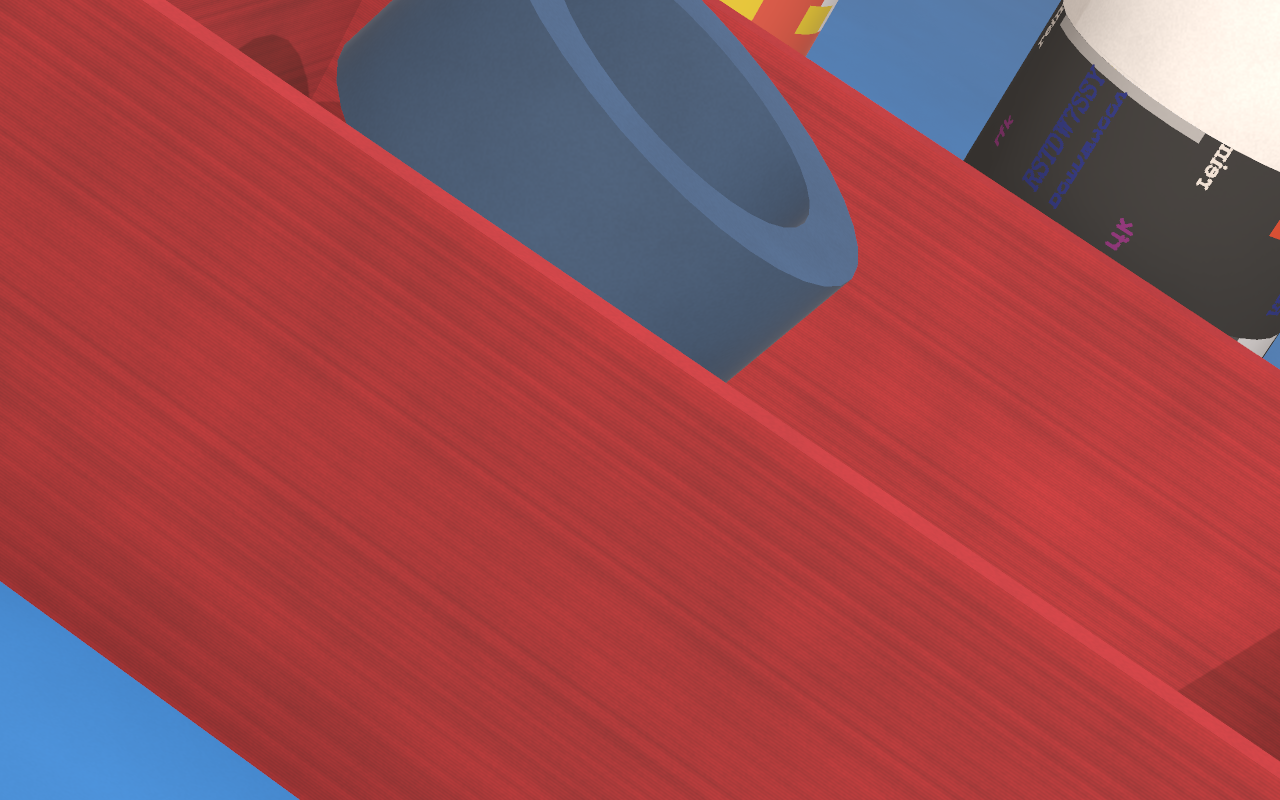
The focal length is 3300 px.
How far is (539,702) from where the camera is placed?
0.615 meters

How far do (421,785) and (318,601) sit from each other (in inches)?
1.58

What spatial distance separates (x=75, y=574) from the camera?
0.645 meters

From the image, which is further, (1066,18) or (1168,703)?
(1066,18)

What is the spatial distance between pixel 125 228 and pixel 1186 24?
0.859 ft

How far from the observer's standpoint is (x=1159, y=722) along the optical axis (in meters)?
0.572

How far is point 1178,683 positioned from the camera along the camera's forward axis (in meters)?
0.775

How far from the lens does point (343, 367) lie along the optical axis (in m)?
0.612

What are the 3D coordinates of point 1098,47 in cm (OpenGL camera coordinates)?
(10.7, 8.2, -76.7)

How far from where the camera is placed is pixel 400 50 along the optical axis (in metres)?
0.658

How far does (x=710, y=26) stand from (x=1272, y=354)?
499mm

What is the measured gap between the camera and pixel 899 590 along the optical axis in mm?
583

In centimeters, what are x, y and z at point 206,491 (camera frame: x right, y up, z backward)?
(-8.3, -1.7, -63.0)

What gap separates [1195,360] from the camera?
29.69 inches

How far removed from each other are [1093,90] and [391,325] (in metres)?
0.228

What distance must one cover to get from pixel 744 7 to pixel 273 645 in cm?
28.6

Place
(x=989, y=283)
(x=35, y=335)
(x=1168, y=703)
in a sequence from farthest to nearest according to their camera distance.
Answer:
(x=989, y=283), (x=35, y=335), (x=1168, y=703)

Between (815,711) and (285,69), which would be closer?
(815,711)

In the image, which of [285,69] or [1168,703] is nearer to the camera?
[1168,703]

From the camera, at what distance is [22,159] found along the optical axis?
0.626 meters

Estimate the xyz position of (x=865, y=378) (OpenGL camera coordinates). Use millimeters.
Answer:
(54, 5, -784)

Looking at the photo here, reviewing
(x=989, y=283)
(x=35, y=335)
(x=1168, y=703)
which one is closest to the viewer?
(x=1168, y=703)

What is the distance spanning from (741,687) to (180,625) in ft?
0.378
